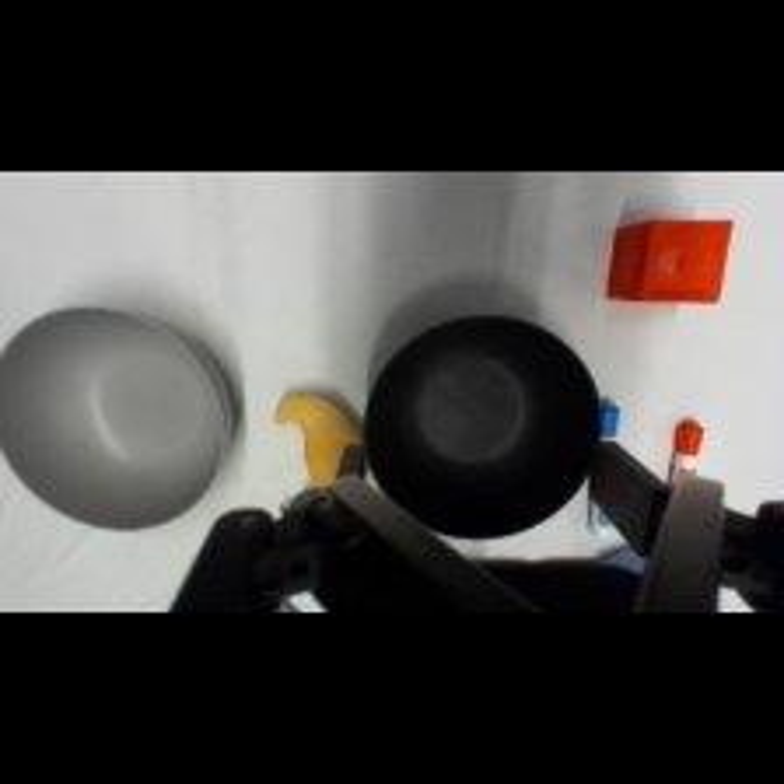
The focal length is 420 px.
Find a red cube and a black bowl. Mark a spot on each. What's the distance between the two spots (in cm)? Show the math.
Red cube: pixel (670, 260), depth: about 28.9 cm
Black bowl: pixel (481, 425), depth: about 36.3 cm
Difference in the image plane: about 16.3 cm
Depth difference = 36.3 - 28.9 = 7.4 cm
Straight-line distance = sqrt(difference in the image plane^2 + depth difference^2) = sqrt(16.3^2 + 7.4^2) = 17.9 cm
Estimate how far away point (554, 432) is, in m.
0.34
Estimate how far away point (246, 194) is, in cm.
33.0
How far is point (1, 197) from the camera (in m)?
0.33
